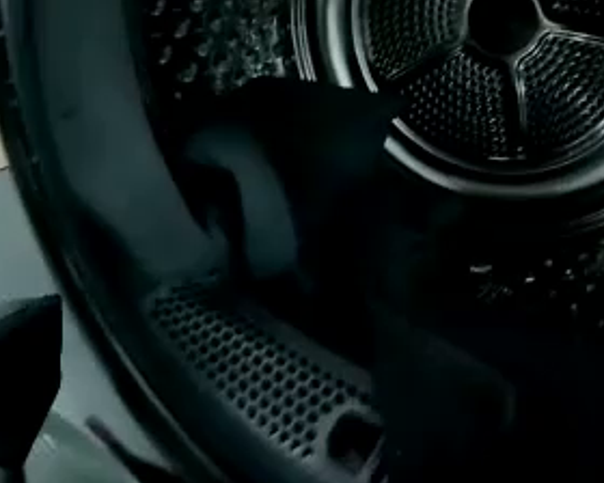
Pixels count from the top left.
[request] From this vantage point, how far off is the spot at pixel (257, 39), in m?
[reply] 0.382
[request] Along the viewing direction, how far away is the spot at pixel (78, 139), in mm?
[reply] 129
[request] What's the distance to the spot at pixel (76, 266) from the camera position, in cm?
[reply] 17.2
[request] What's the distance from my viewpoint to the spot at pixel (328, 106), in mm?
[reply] 227
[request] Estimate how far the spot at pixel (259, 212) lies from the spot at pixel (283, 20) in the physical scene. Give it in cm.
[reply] 38.3
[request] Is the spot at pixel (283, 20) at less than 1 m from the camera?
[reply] yes
